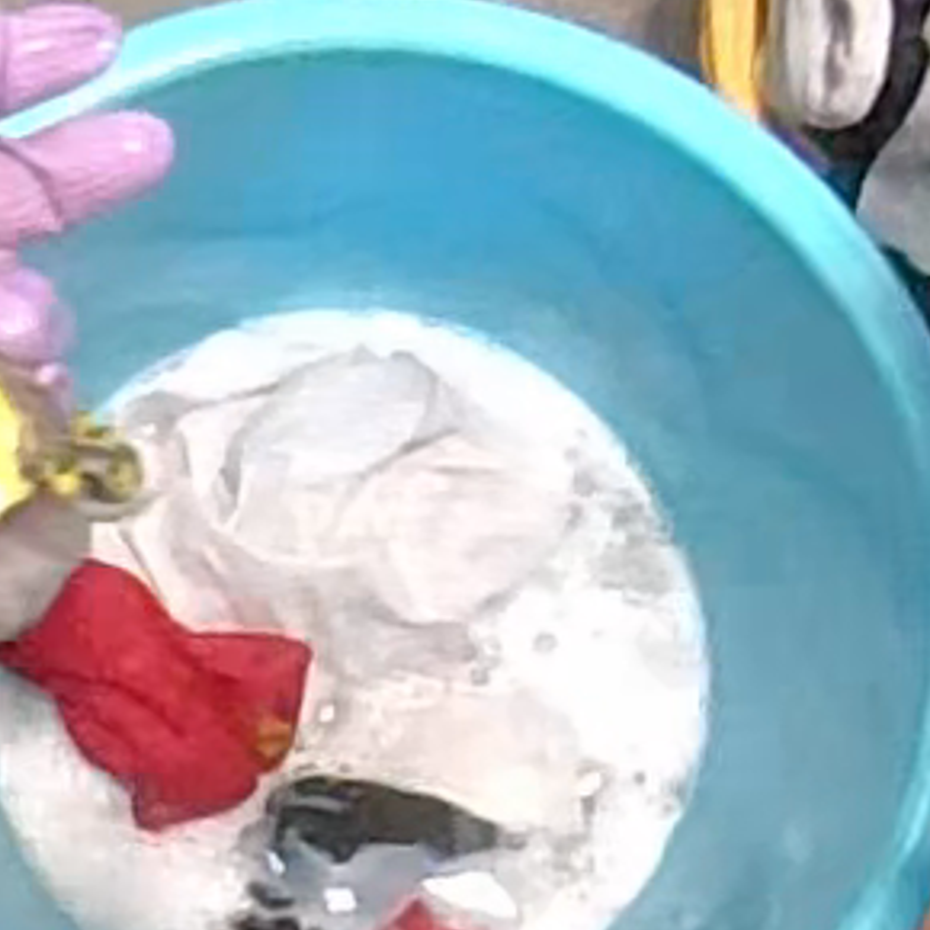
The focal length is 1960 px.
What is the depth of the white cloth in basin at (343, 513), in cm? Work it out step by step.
Edge pixels: (117, 531), (566, 531)
Physical size ≈ 14.8 cm
Apparent size = 566 - 117 = 449 px
Distance = focal length · physical size / apparent size = 1960 · 14.8 / 449 = 64.6 cm
